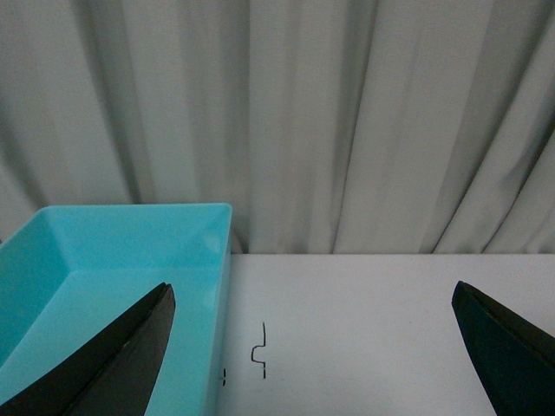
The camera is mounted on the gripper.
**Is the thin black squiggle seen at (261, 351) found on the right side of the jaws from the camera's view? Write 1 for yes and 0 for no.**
0

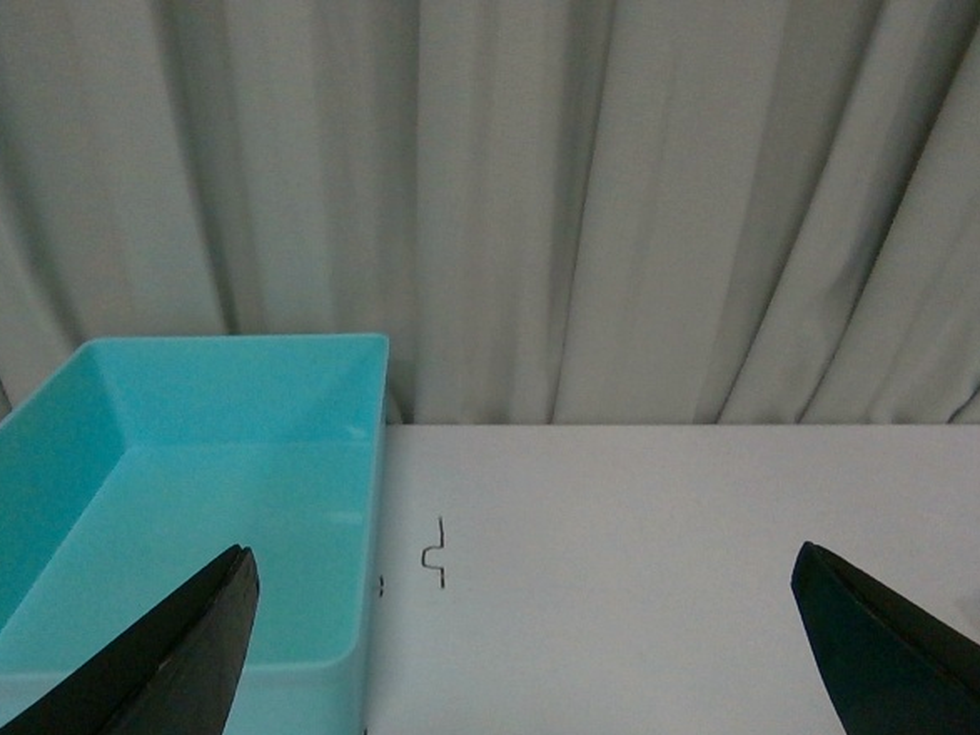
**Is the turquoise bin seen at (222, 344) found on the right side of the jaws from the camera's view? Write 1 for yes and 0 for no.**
0

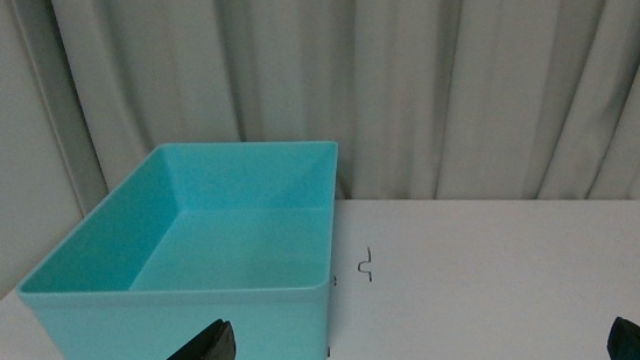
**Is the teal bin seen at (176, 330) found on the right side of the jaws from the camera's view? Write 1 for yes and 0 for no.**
0

